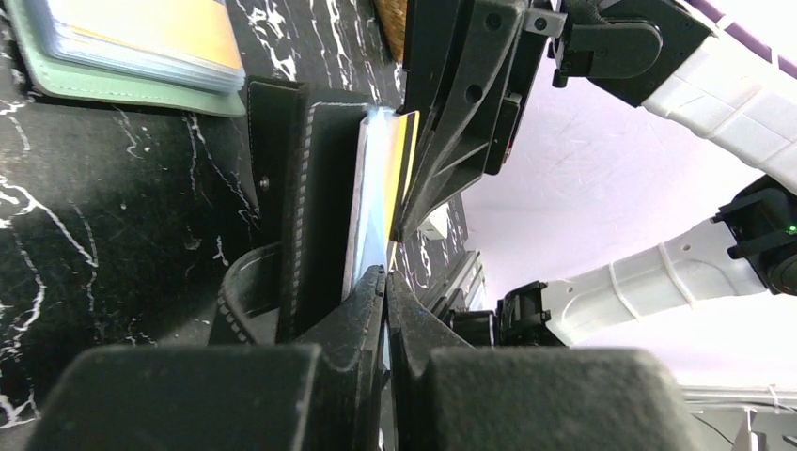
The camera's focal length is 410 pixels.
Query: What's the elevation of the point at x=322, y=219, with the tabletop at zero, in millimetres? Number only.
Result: 98
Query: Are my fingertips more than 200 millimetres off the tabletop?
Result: Nope
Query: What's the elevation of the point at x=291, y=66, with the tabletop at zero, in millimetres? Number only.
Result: 0
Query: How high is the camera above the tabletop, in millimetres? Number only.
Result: 163
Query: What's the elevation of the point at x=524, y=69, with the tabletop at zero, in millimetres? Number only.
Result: 156
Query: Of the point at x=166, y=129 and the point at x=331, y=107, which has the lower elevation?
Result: point at x=166, y=129
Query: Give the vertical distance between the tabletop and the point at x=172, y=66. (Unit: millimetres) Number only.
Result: 16
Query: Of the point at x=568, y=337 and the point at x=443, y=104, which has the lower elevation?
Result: point at x=443, y=104
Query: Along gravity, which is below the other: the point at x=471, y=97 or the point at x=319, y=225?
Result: point at x=319, y=225
